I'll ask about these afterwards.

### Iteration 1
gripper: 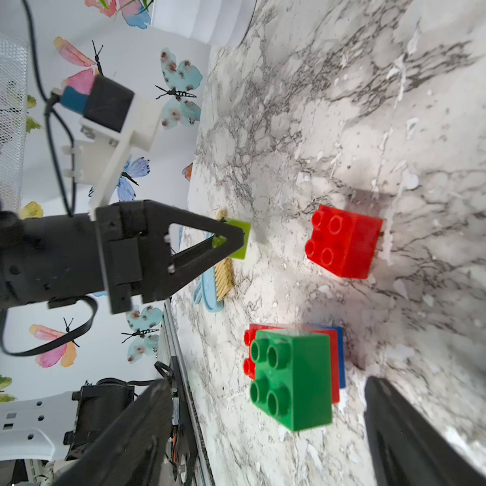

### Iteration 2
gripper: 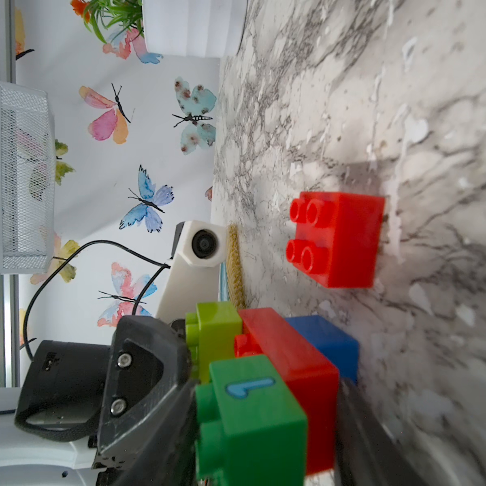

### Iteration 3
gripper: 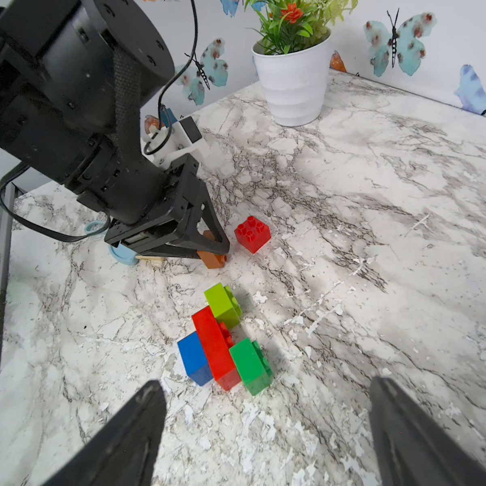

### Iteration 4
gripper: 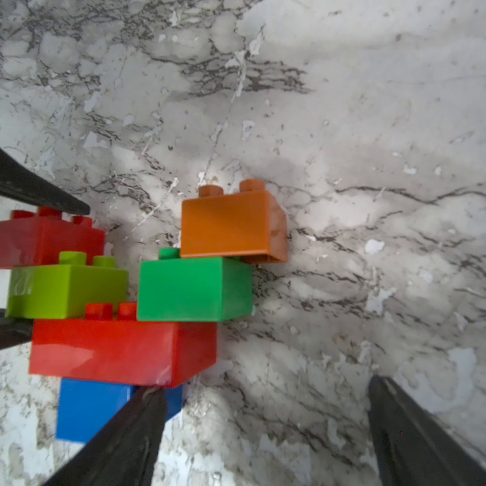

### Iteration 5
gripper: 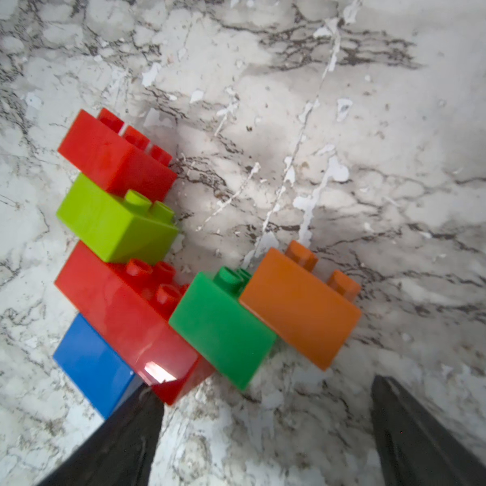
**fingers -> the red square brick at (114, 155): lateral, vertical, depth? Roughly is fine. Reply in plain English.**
Head 2 inches left, 3 inches up and 2 inches forward.

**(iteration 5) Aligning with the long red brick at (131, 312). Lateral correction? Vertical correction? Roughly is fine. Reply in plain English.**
You'd go 2 inches left and 1 inch up.

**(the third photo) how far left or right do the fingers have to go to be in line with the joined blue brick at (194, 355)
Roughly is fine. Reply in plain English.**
Looks like 2 inches left.

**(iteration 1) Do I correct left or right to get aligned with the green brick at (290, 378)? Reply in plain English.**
For the green brick at (290, 378), it's right.

